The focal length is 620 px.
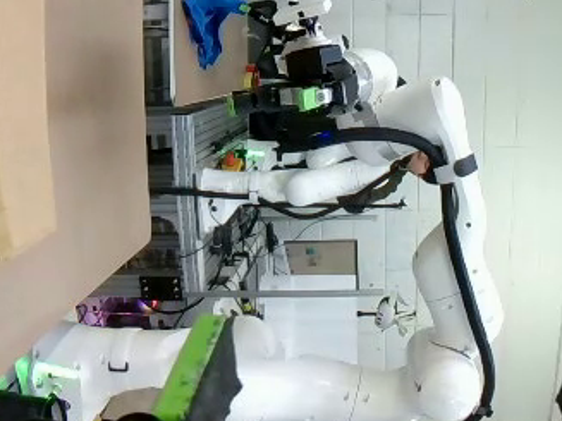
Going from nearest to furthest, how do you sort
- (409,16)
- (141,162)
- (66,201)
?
1. (66,201)
2. (141,162)
3. (409,16)

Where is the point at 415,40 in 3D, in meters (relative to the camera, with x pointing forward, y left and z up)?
(3.153, -0.695, 0.899)

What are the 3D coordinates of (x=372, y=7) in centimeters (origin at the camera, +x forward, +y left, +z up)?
(312.8, -46.1, 106.3)

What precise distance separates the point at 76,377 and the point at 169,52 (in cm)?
109.7

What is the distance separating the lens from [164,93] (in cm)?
190.0

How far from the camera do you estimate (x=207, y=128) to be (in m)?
2.138

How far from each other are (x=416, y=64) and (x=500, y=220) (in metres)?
1.003

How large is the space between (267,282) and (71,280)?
1.410m

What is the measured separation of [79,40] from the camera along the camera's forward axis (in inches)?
33.23

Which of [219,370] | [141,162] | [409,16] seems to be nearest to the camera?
[219,370]

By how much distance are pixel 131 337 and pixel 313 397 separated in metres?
0.309

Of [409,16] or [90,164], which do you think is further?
[409,16]

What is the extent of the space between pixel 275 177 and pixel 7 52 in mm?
1509

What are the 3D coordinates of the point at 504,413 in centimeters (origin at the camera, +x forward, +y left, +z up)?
(367.4, -139.3, -131.9)

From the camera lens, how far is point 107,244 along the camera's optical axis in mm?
968

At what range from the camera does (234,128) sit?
254.0 cm

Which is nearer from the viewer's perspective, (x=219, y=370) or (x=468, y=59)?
(x=219, y=370)

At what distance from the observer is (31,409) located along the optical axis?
849 millimetres

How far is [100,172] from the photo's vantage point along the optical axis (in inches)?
36.93

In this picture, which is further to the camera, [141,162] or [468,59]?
[468,59]

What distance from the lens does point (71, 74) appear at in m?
0.829

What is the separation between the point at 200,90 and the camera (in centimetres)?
204.2

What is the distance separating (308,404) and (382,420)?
110 millimetres
